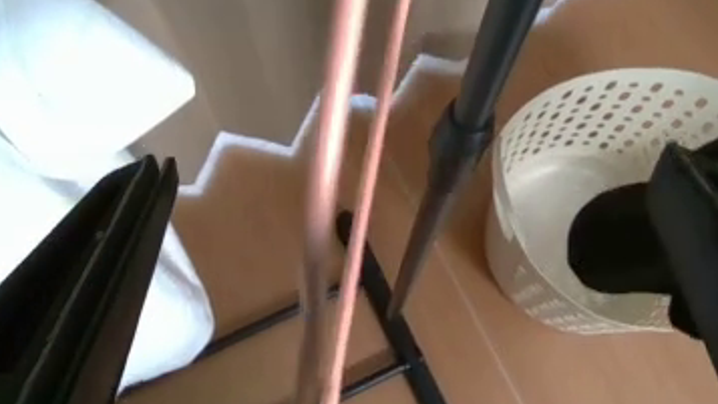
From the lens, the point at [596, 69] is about 135 centimetres away.
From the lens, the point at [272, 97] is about 109 centimetres away.
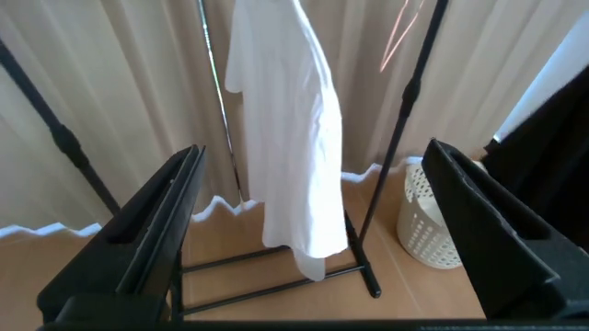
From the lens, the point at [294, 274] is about 125 centimetres away.
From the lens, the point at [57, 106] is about 94 centimetres away.
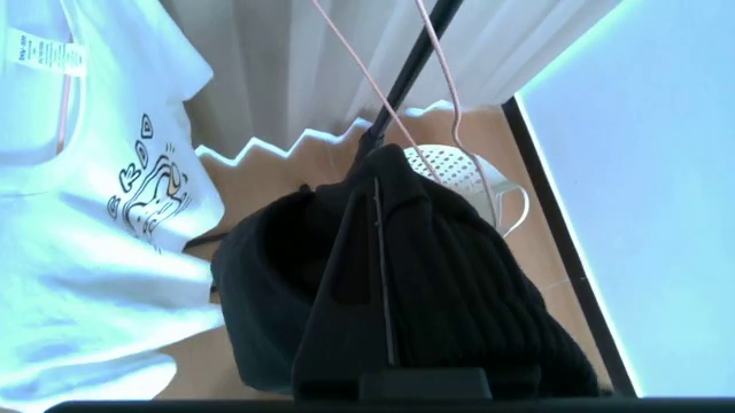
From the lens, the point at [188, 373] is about 114 centimetres away.
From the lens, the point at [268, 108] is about 118 centimetres away.
